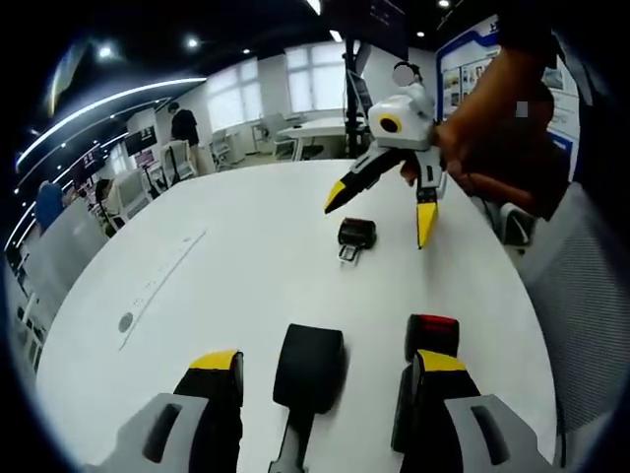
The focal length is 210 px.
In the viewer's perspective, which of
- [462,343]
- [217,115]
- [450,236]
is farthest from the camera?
[217,115]

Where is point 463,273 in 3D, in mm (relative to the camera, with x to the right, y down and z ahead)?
(185, 30, 232)

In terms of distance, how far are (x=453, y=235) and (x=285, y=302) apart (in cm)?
27.9

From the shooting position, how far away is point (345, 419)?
0.424ft

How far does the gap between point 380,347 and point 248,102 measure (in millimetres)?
4702

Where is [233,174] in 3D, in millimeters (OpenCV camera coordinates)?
(-332, -279, 675)

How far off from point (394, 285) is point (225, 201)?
0.451 metres

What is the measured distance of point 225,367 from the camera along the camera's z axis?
0.256 feet

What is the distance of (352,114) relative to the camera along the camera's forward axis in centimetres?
80.2

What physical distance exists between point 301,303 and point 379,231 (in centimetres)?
17.1

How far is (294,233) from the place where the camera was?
0.336m

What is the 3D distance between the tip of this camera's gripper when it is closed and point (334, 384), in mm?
70

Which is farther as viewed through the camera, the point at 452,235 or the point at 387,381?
the point at 452,235

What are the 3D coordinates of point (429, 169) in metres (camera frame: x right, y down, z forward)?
(0.125, -0.096, 0.211)

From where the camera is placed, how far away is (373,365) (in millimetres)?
166

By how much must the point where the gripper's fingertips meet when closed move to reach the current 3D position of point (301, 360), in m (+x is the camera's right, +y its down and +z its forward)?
(-0.021, 0.028, 0.033)

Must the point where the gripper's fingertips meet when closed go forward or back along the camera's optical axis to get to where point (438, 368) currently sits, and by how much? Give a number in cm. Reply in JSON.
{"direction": "back", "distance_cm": 3.9}

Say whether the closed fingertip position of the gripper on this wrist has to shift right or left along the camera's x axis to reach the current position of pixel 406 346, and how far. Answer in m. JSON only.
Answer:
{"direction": "right", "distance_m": 0.072}

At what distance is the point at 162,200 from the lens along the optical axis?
0.628 metres

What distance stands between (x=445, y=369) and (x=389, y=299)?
146mm

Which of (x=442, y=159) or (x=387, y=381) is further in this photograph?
(x=442, y=159)

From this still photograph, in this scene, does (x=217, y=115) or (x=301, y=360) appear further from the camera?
(x=217, y=115)

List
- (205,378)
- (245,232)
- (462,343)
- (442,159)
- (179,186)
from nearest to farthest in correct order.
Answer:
(205,378) → (462,343) → (442,159) → (245,232) → (179,186)

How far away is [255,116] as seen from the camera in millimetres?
3468

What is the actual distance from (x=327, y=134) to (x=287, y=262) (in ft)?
5.694

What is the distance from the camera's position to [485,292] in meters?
0.203

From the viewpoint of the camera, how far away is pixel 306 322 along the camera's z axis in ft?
0.684
